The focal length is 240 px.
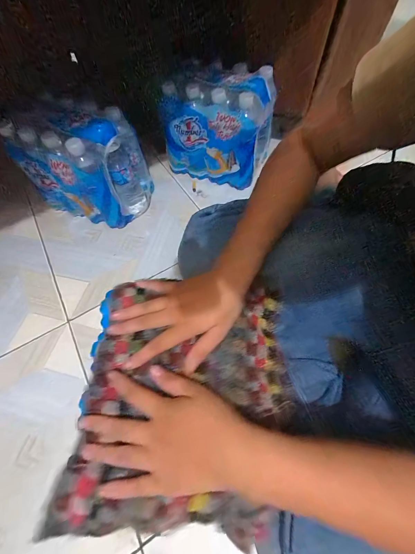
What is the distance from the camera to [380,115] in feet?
0.898

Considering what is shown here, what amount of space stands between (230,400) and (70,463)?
17.6 centimetres

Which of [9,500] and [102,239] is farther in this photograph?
[102,239]

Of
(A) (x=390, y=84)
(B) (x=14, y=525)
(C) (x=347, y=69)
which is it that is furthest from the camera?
(C) (x=347, y=69)

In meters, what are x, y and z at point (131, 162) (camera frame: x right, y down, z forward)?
(-0.183, -0.275, 0.581)

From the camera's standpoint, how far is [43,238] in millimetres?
605

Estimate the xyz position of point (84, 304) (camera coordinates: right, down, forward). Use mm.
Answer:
(-275, 63, 541)

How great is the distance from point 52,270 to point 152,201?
0.310 m

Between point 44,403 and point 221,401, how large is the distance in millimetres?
386

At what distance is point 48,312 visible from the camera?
1.748ft

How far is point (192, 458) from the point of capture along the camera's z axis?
0.229 meters

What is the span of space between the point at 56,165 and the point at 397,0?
2.646 feet

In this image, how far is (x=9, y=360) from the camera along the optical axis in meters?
0.488

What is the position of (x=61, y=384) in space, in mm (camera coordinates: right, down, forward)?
(-282, 208, 465)

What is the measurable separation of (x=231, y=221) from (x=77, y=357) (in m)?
0.404

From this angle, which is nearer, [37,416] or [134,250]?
[37,416]

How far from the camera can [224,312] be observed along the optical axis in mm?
289

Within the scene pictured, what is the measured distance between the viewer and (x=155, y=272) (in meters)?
0.574

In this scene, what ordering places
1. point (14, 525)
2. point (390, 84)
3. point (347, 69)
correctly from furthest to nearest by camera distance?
point (347, 69) > point (14, 525) > point (390, 84)

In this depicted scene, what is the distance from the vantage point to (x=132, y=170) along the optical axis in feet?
1.939

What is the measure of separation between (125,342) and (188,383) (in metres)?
0.095

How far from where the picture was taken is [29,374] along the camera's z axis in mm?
474
